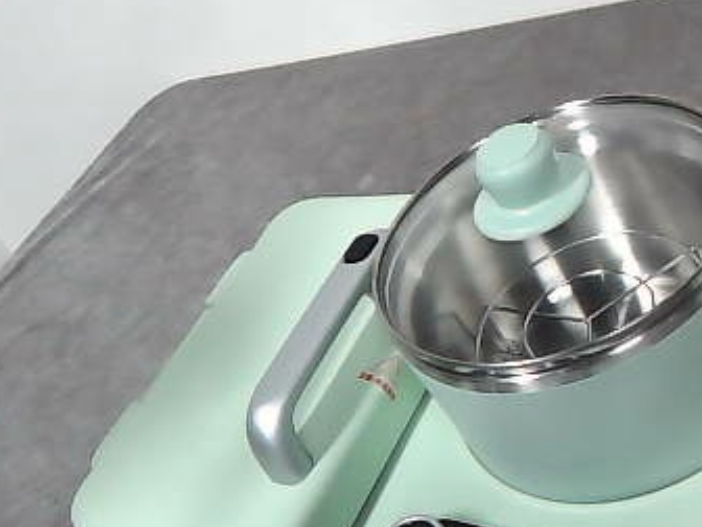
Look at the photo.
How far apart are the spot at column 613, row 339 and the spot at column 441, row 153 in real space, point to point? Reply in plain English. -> Around 42.9cm.
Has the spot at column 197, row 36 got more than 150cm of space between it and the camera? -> No.
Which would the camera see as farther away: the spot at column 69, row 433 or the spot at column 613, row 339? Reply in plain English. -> The spot at column 69, row 433 lies farther out.
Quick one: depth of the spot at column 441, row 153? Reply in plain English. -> I'd estimate 74.0cm.
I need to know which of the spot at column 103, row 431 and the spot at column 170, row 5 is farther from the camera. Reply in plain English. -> The spot at column 170, row 5 lies farther out.
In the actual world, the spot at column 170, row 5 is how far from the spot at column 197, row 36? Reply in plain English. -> About 4.1cm, straight-line.
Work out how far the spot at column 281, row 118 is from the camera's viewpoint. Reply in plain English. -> The depth is 93.0cm.
